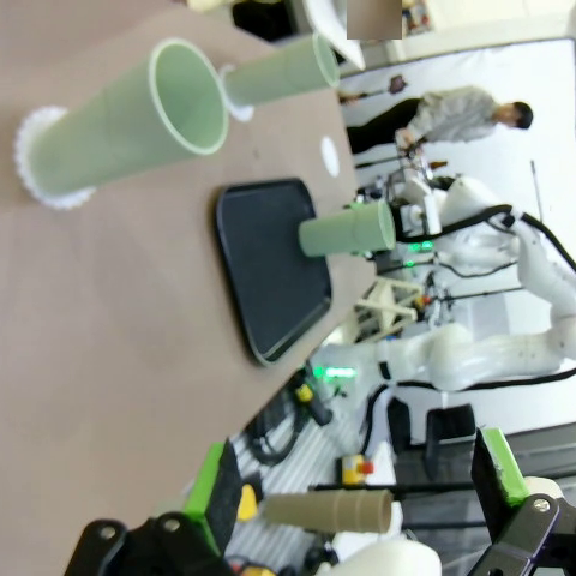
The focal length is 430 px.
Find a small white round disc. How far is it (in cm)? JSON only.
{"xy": [328, 153], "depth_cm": 102.3}
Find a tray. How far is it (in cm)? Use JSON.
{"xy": [271, 263], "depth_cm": 69.7}
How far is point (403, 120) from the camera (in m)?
2.303
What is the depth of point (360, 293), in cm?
112.3
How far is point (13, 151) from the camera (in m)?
0.278
